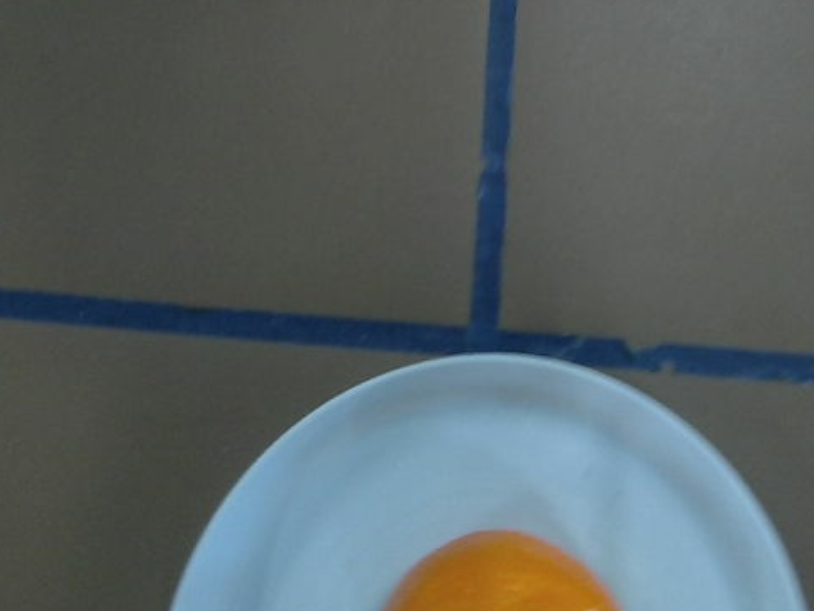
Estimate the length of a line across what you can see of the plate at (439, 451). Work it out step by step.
Physical span ≈ 15.1 cm
Edge pixels: (237, 484), (743, 484)
Span in pixels = 743 - 237 = 506 px
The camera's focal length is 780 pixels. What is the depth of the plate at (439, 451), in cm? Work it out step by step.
Distance from the camera = focal length * physical span / span in pixels = 780 * 15.1 / 506 = 23.3 cm
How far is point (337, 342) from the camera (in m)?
0.260
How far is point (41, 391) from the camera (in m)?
0.256
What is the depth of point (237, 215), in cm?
26.9
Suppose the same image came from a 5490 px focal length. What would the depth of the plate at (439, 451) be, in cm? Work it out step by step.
Distance from the camera = focal length * physical span / span in pixels = 5490 * 15.1 / 506 = 163.8 cm
